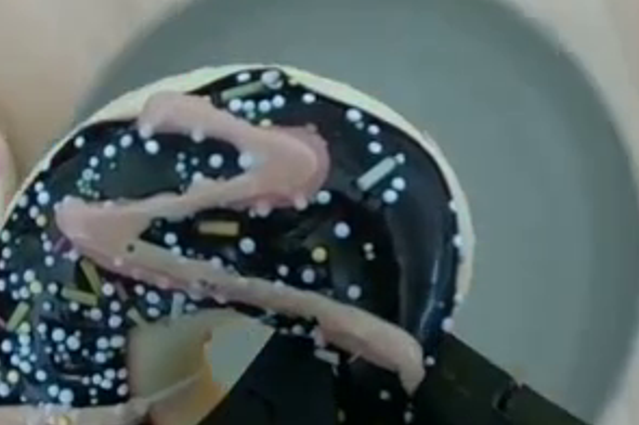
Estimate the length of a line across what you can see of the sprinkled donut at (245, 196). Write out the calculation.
True size ≈ 6.1 cm
Edge pixels: (7, 215), (432, 358)
Apparent size = √((432 − 7)² + (358 − 215)²) = 448 px
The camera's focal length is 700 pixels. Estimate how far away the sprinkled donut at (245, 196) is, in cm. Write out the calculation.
Depth = focal length × true size ÷ apparent size = 700 × 6.1 ÷ 448 = 9.5 cm
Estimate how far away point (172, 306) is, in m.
0.093
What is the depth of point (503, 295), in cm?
25.0
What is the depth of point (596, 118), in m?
0.249
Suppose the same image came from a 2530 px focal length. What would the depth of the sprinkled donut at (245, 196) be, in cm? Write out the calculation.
Depth = focal length × true size ÷ apparent size = 2530 × 6.1 ÷ 448 = 34.4 cm
